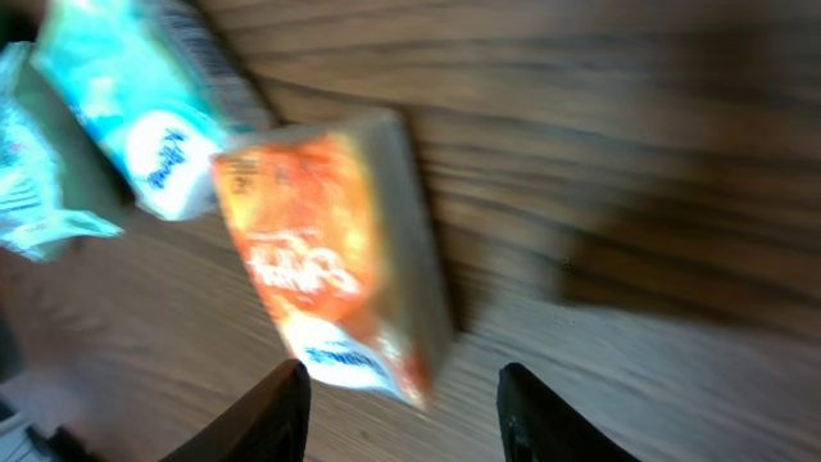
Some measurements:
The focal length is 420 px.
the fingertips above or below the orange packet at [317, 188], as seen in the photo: below
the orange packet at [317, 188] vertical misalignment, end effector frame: 1.6 inches up
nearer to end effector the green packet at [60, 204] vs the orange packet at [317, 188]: the orange packet
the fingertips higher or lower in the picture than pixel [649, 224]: lower
